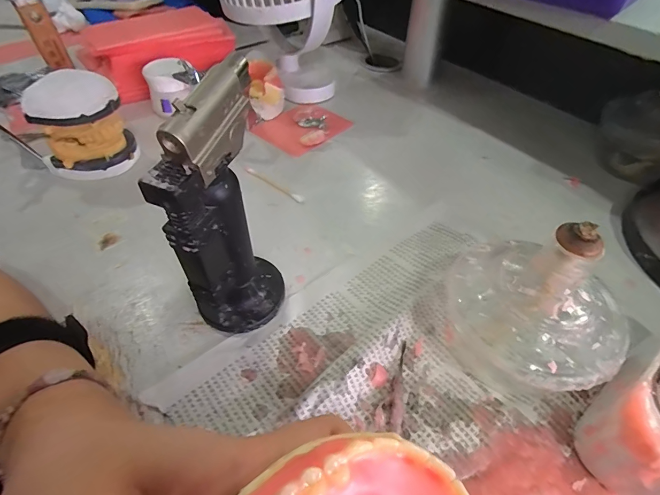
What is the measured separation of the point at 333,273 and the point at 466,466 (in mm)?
147

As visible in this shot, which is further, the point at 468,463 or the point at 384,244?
the point at 384,244

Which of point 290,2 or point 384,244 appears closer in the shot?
point 384,244

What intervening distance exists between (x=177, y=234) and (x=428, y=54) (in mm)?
443

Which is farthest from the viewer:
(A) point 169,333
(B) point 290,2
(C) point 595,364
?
(B) point 290,2

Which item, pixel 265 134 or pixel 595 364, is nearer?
pixel 595 364

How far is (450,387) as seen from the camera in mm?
226

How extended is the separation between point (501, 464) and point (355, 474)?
143 mm

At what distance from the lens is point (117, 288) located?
0.268 meters

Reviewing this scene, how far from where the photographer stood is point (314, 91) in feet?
1.480

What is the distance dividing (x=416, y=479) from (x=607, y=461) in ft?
0.492

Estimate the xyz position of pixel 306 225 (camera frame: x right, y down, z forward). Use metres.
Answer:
(-0.020, -0.019, 0.317)

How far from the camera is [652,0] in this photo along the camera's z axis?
0.302 metres

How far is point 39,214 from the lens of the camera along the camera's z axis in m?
0.318

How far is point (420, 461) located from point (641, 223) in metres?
0.356

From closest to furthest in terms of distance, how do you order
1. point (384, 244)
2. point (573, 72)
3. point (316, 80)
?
point (384, 244), point (316, 80), point (573, 72)

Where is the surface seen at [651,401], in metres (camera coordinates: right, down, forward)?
(0.148, 0.071, 0.171)

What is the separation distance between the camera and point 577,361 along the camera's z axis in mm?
178

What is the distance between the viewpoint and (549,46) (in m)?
0.513

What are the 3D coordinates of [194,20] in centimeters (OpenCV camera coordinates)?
(-17.8, -30.0, 48.8)

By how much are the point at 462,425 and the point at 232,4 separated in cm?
44.4

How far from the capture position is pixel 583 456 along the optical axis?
0.196 m

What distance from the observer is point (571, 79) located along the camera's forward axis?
53.7cm
